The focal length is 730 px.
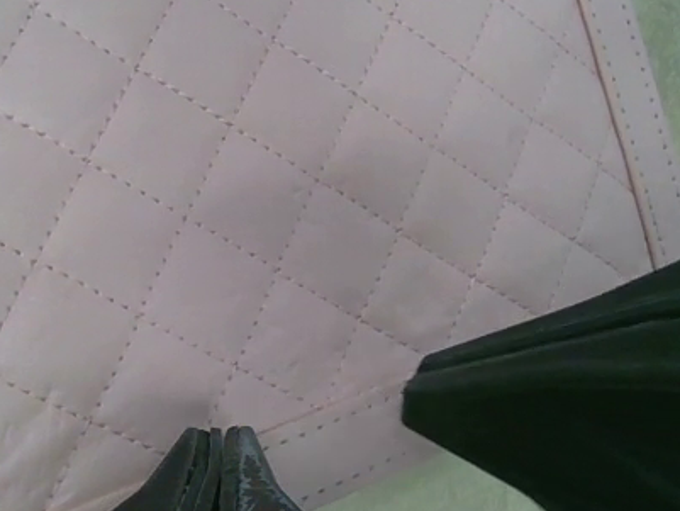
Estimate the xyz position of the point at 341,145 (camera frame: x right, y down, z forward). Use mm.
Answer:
(0, -25, 173)

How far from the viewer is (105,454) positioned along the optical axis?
0.139m

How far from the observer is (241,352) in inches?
6.10

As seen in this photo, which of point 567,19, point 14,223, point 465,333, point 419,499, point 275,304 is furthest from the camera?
point 419,499

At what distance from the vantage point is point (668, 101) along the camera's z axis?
0.383 metres

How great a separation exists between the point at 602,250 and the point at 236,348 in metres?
0.106

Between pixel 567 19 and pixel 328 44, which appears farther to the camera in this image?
pixel 567 19

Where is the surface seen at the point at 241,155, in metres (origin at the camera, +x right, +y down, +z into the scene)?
(-0.022, -0.022, 0.162)

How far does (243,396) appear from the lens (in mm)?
153

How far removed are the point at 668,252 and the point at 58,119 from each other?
0.166 meters

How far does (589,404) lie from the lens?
11.5cm

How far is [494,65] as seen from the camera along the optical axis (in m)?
0.196

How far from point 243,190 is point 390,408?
2.36 inches

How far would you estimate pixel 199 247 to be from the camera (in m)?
0.154

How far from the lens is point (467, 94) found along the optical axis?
19.1 cm

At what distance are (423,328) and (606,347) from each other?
0.214 feet

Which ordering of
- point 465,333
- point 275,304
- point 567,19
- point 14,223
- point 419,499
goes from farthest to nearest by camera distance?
point 419,499, point 567,19, point 465,333, point 275,304, point 14,223

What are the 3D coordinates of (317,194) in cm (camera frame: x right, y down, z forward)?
(-0.6, -1.4, 16.9)

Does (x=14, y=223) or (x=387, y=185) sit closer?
(x=14, y=223)

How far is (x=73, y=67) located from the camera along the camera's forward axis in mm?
148

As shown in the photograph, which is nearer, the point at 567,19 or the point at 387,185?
the point at 387,185

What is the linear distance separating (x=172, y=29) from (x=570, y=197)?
11.1 cm

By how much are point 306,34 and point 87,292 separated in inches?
3.08
